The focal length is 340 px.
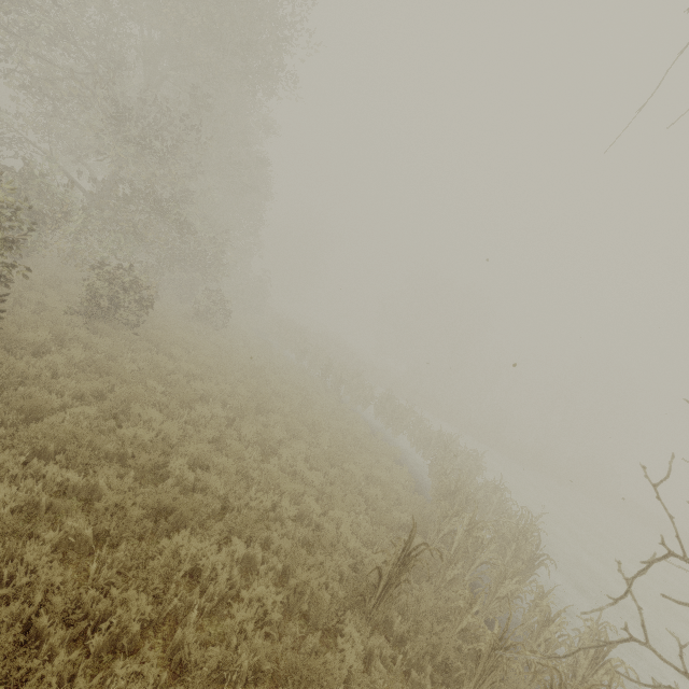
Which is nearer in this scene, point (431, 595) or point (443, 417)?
point (431, 595)

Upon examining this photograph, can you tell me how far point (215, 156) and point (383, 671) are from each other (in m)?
23.1

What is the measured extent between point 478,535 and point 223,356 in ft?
36.2

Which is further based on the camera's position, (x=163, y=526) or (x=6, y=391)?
(x=6, y=391)

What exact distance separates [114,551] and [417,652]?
196 inches

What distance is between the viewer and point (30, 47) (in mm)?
12625

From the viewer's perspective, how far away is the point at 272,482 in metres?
7.66

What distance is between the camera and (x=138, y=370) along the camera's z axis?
410 inches

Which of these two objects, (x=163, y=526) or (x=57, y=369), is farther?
(x=57, y=369)

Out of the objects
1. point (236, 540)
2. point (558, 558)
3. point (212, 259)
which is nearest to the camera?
point (236, 540)

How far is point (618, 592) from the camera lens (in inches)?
570

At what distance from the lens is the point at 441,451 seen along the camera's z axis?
1481 centimetres

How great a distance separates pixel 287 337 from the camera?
25.4 metres

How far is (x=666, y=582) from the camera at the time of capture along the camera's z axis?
2016 centimetres

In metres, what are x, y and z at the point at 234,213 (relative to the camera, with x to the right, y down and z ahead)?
(-8.16, -9.67, 25.47)

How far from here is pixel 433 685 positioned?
17.5 ft

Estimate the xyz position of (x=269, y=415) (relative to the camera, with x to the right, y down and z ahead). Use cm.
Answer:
(-263, 248, 1212)

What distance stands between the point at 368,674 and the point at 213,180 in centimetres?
2191

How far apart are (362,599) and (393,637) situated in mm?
798

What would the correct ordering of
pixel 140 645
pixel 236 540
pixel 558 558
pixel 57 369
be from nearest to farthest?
pixel 140 645 → pixel 236 540 → pixel 57 369 → pixel 558 558

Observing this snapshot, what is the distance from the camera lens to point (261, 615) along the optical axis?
15.4ft
